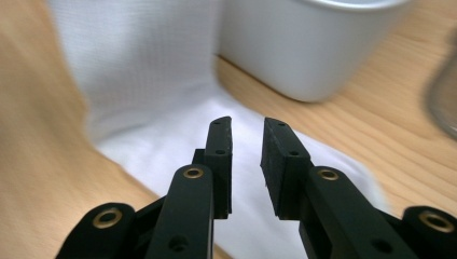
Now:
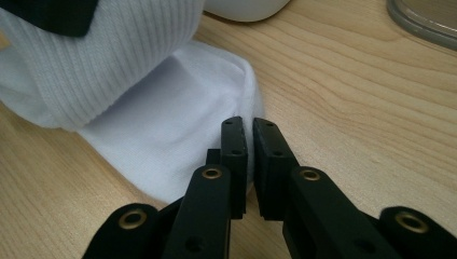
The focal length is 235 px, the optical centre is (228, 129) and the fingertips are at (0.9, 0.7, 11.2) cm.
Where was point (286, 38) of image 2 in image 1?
[336, 121]
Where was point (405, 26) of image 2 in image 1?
[444, 127]
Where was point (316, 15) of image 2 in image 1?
[363, 102]
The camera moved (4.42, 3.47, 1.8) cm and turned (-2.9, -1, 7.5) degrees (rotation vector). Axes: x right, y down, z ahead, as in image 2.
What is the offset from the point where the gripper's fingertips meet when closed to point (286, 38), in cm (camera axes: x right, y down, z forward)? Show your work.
In image 1: (336, 121)
Lens distortion: small
Corrected for the turn = (336, 121) rotated by (2.9, 1, -7.5) degrees = (339, 94)
Disparity in y = 94 - 38 = 56 px
Pixels from centre = 94 - 129 = -35 px
Depth = (focal length * move down - pixels from centre * move ahead) / disparity = (235 * 3.47 - (-35) * 1.8) / 56 = (815.45 - (-63)) / 56 = 878.45 / 56 = 15.7 cm
Right of the camera = (x - centre x) * depth / focal length = (286 - 228) * 15.7 / 235 = 3.9 cm
Down from the camera = (y - centre y) * depth / focal length = (38 - 129) * 15.7 / 235 = -6.1 cm
Offset = (right, down, depth) - fingertips = (3.9, -6.1, 15.7) - (0.9, 0.7, 11.2) = (3.0, -6.8, 4.5) cm
Between the fingers? no
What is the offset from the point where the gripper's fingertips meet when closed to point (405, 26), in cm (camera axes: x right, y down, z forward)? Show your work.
In image 1: (444, 127)
Lens distortion: small
Corrected for the turn = (444, 127) rotated by (2.9, 1, -7.5) degrees = (450, 86)
Disparity in y = 86 - 26 = 60 px
Pixels from centre = 86 - 129 = -43 px
Depth = (focal length * move down - pixels from centre * move ahead) / disparity = (235 * 3.47 - (-43) * 1.8) / 60 = (815.45 - (-77.4)) / 60 = 892.85 / 60 = 14.9 cm
Right of the camera ≈ 11.4 cm
Down from the camera ≈ -6.6 cm
Offset = (right, down, depth) - fingertips = (11.4, -6.6, 14.9) - (0.9, 0.7, 11.2) = (10.5, -7.3, 3.7) cm
Between the fingers? no
